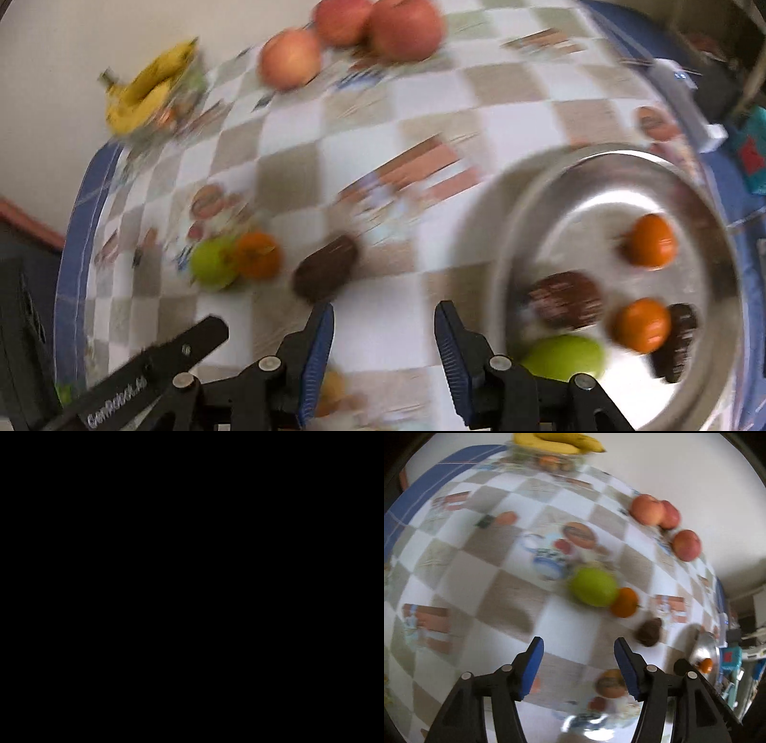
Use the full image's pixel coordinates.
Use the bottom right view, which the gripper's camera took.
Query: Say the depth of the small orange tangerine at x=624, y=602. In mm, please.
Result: 153
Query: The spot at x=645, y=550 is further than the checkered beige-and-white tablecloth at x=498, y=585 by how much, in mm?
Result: 81
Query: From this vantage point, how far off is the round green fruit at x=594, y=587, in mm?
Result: 142
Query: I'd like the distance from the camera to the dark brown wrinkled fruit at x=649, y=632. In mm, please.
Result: 158
